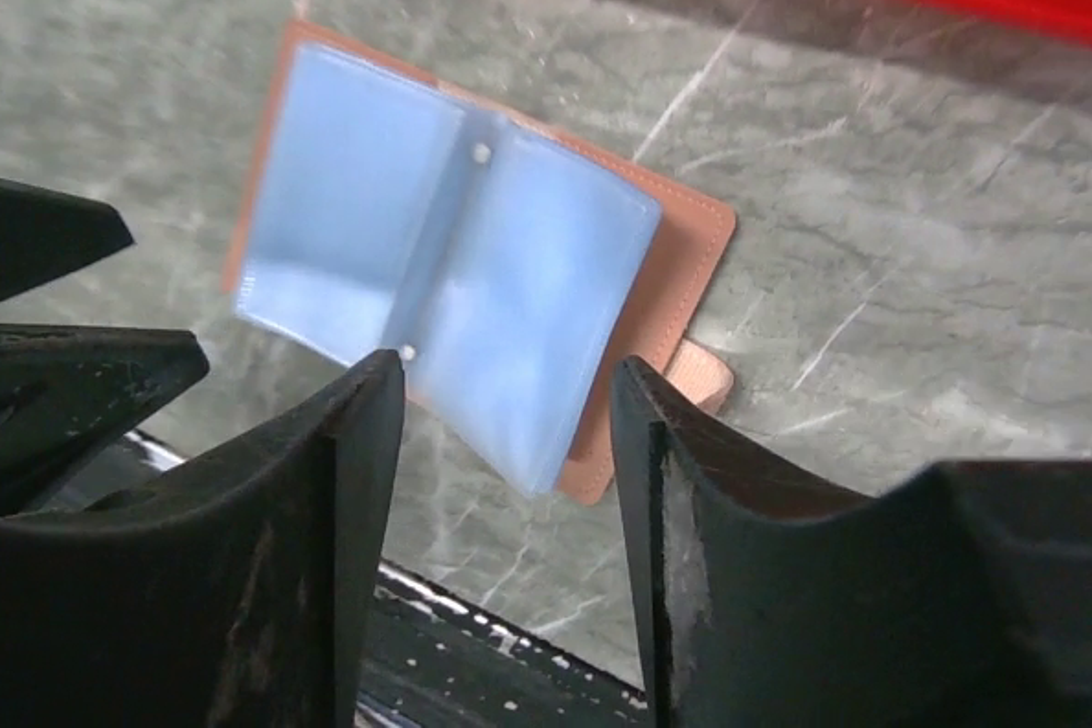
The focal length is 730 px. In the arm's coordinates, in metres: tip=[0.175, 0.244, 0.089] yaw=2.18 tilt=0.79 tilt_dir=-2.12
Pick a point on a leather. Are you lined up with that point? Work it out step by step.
Leather: pixel (697, 223)
Where the gripper would land, going straight down: (608, 304)
Error right in the picture ≈ 0.022 m
Error up in the picture ≈ 0.023 m
Picture right, in the arm's axes = (cos(yaw), sin(yaw)) = (cos(2.18), sin(2.18)) = (-0.572, 0.820)
Picture up, in the arm's axes = (-sin(yaw), cos(yaw)) = (-0.820, -0.572)
Move = error right × picture right + error up × picture up = 0.022 × (-0.572, 0.820) + 0.023 × (-0.820, -0.572) = (-0.031, 0.005) m
New position = tip + move = (0.175, 0.244) + (-0.031, 0.005) = (0.144, 0.249) m
Length of the move = √((-0.031)² + 0.005²) = 0.031 m
Lined up (within 0.02 m)? 0.031 ≥ 0.02, so no
